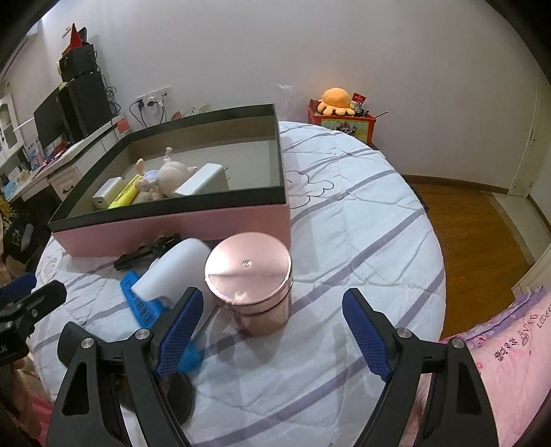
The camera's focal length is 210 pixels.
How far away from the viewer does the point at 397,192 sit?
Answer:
21.1 cm
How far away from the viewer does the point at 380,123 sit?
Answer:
107.2 cm
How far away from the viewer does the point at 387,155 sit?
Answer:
123.7 cm
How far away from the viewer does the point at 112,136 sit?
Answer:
89.3 cm
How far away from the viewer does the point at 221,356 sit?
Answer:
11.6 cm
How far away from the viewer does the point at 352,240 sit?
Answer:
17.0 cm
